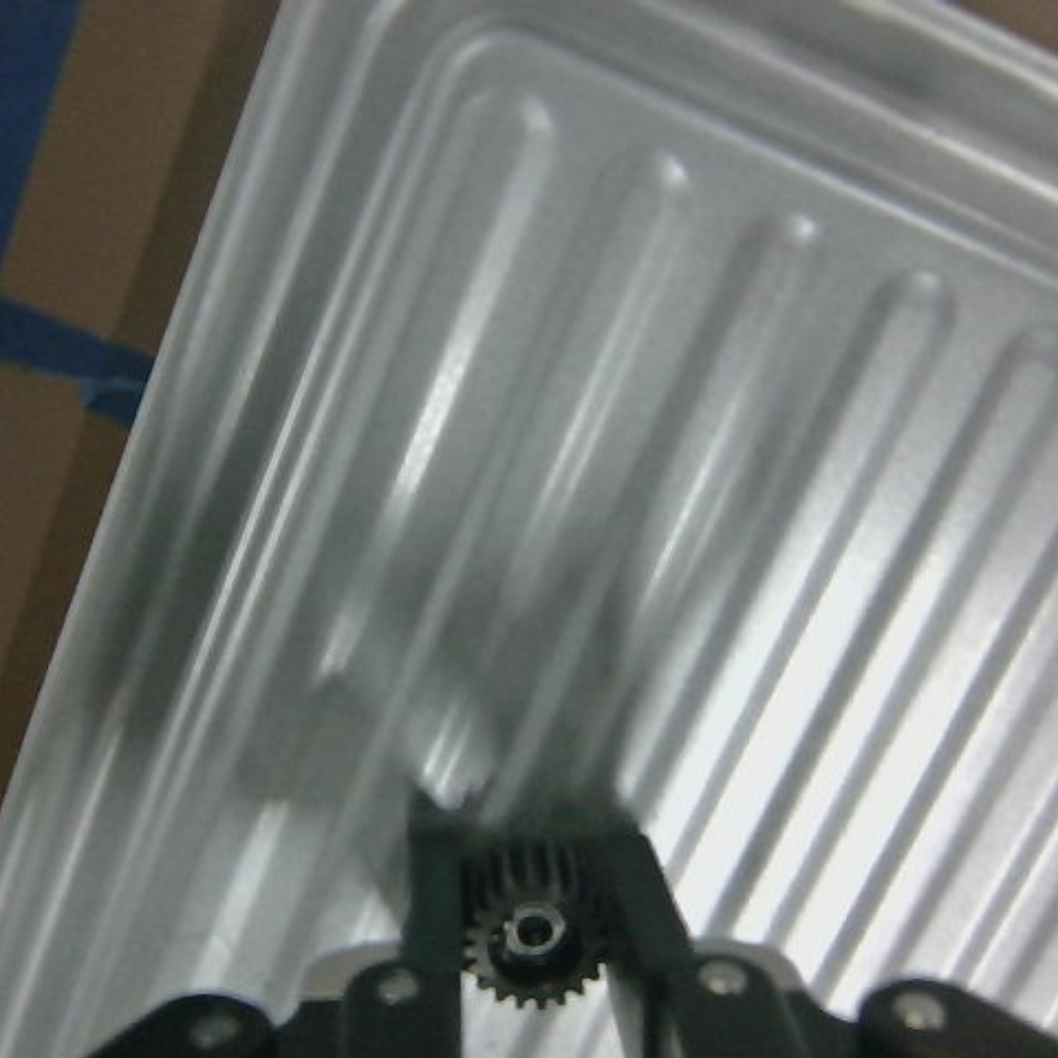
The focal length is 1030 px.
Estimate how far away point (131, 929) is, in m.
0.144
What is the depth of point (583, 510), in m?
0.136
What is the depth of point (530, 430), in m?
0.133
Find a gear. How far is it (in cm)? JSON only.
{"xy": [534, 942], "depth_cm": 14.2}
